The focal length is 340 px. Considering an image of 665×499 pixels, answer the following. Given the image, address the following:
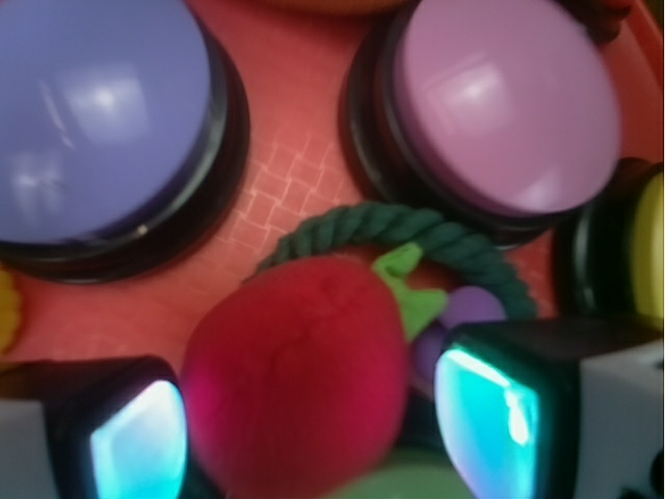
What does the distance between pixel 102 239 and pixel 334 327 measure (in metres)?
0.056

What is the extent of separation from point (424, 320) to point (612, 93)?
0.298ft

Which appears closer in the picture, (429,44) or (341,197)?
(429,44)

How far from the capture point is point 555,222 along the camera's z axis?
0.094m

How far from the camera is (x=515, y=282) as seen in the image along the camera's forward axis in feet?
0.326

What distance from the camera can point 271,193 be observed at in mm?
106

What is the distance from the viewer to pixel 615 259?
0.101 metres

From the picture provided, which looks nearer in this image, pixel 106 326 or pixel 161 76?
pixel 161 76

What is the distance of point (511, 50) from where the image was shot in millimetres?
85

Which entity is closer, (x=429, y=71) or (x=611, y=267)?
(x=429, y=71)

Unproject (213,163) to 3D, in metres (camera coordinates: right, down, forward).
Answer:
(-0.025, -0.022, 0.082)

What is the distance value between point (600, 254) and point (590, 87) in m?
0.052

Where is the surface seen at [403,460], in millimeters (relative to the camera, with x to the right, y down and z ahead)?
(20, 46, 75)

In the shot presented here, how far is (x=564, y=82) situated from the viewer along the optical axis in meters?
0.088

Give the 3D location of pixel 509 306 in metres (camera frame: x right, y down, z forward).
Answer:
(0.057, 0.015, 0.098)

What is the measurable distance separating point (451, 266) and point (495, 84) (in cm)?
4.8

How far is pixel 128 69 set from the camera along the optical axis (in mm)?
68

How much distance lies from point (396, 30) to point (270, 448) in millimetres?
100

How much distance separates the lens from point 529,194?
0.083 metres

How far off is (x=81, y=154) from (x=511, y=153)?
0.321 ft

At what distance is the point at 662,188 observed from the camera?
0.316ft
